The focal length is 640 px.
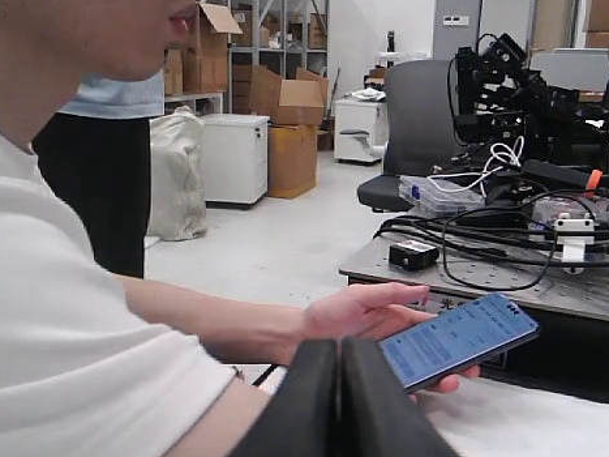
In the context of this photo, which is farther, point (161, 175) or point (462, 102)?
point (161, 175)

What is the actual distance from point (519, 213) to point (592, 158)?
0.48m

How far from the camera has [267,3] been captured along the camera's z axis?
5.44 metres

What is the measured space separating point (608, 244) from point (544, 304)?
12.4cm

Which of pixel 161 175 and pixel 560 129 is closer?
pixel 560 129

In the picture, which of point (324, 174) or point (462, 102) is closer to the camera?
point (462, 102)

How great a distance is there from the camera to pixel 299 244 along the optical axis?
319.1 cm

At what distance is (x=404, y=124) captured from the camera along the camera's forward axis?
2815mm

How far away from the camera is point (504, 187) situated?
0.87 metres

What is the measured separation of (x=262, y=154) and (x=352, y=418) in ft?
12.58

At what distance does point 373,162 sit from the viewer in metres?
5.16

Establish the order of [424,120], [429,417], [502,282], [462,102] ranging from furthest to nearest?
[424,120]
[462,102]
[502,282]
[429,417]

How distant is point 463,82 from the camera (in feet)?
3.64

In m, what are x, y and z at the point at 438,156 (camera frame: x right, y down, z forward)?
(0.566, -0.305, 2.682)

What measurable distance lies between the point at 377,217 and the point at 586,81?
4.505ft

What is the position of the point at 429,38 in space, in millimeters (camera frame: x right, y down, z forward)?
(1231, -1868, 6249)

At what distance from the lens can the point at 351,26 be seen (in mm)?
6395

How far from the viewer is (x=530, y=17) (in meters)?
5.00

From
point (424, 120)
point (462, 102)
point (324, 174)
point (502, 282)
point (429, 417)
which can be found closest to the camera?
point (429, 417)

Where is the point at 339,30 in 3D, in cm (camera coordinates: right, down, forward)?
(35.3, -198.2, 639.8)

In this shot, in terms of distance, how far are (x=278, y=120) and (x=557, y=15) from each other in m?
2.46

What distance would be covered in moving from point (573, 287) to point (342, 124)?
4399 millimetres

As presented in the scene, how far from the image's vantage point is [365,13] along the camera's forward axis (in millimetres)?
6359
